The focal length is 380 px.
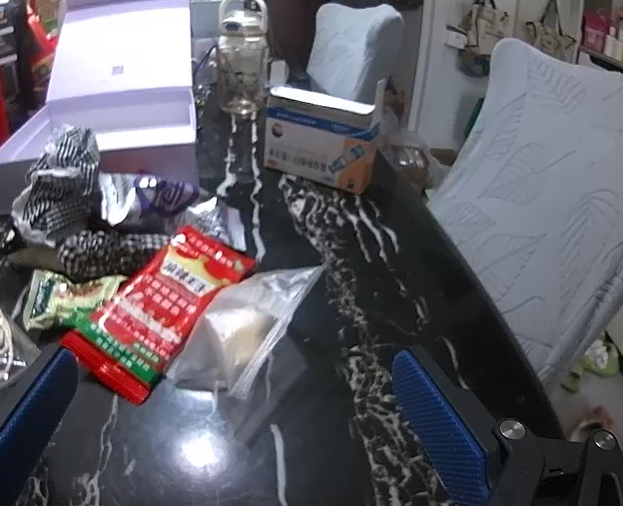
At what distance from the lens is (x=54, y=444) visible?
5.79 inches

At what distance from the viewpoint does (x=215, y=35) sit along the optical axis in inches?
29.86

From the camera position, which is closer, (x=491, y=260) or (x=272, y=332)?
(x=272, y=332)

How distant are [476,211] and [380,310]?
0.404 metres

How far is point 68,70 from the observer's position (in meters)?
0.440

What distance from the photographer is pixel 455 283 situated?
0.300m

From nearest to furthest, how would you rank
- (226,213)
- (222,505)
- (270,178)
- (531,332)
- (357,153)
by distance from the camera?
(222,505), (226,213), (357,153), (270,178), (531,332)

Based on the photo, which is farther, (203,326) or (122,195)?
(122,195)

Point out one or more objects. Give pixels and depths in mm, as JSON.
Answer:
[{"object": "beige bag", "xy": [243, 332], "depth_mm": 187}, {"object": "red packet", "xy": [169, 307], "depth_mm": 220}, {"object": "blue-and-white carton", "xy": [324, 139], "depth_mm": 378}]

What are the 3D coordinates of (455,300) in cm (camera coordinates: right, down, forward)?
(11.4, 3.7, 28.4)

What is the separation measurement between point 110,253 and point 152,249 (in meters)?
0.032

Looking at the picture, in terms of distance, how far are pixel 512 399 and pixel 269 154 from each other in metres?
0.339

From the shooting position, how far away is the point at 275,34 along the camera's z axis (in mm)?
3523

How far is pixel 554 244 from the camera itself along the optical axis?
1.484 ft

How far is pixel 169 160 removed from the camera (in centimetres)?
32.6

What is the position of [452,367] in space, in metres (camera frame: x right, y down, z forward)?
(0.094, 0.074, 0.231)

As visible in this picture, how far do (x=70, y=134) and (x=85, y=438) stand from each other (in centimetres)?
24.1

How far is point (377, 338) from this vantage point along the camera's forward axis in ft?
0.803
